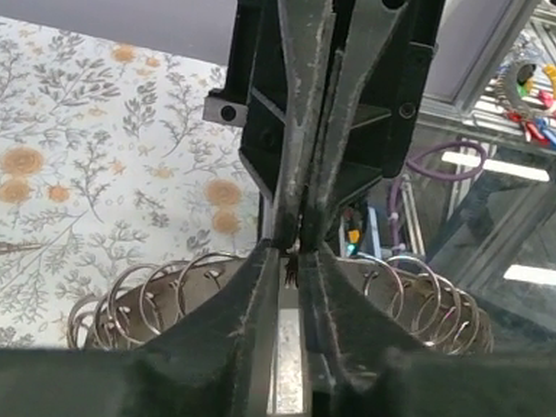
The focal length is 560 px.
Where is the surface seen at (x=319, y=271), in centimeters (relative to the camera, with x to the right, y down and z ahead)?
(0.8, 1.3, 11.5)

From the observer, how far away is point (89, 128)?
0.619 meters

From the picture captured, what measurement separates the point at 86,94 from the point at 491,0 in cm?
53.1

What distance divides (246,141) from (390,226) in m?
0.459

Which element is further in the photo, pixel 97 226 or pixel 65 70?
pixel 65 70

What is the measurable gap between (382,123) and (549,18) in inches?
46.16

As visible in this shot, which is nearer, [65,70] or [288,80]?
[288,80]

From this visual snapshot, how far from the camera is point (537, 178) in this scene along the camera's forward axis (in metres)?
0.775

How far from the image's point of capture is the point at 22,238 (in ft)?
1.666

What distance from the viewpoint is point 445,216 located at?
671 millimetres

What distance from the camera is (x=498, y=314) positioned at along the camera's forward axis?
23.10 inches

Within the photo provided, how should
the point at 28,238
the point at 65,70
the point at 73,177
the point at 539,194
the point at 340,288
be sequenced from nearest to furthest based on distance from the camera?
the point at 340,288 → the point at 28,238 → the point at 73,177 → the point at 65,70 → the point at 539,194

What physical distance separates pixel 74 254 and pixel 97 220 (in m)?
0.043

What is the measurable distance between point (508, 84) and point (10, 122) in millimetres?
741

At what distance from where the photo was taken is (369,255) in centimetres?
60.0

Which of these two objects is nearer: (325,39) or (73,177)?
(325,39)

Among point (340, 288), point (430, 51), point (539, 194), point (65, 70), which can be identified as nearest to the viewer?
point (340, 288)

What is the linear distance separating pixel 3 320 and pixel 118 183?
0.577 ft

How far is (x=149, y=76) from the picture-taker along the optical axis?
70.8 cm

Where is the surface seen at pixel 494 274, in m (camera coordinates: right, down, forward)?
(0.243, 0.074, 0.627)

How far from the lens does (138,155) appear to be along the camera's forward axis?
61.1 cm

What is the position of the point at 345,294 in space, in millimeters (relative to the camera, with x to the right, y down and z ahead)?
(12, 16, 103)

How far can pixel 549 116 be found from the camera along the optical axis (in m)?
0.889
